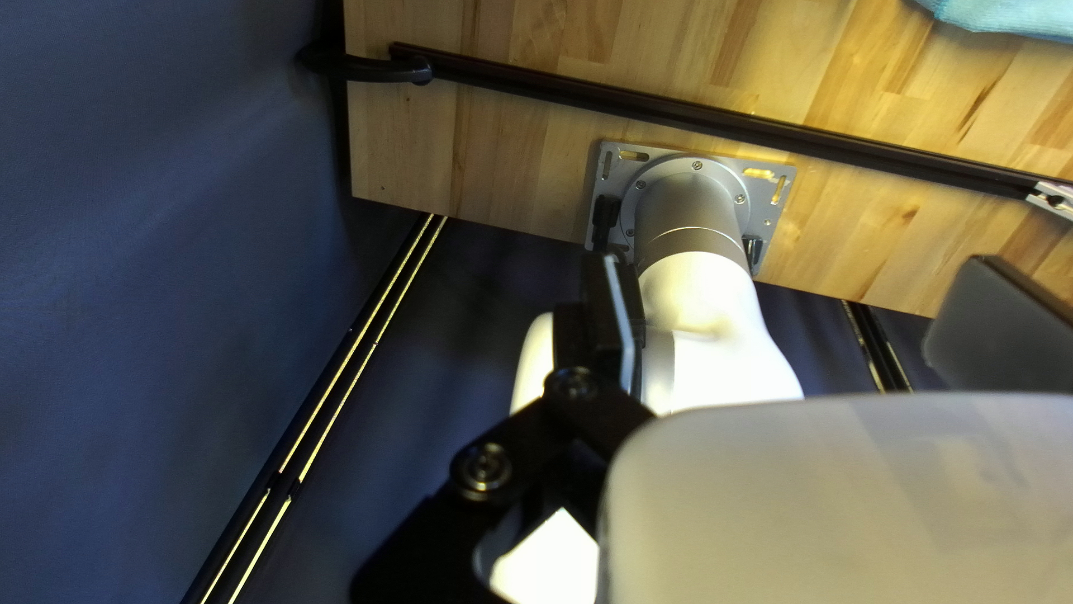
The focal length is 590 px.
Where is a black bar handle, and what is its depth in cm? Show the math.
Position in the image: (330, 61)
Endpoints: (296, 55), (433, 75)
Span in pixels = sqrt((433 - 296)^2 + (75 - 55)^2) = 138 px
Real span: about 11.9 cm
Distance = focal length * real span / span in pixels = 590 * 11.9 / 138 = 50.9 cm
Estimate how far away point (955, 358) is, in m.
0.142
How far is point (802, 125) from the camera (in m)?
0.527
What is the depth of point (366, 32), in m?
0.536
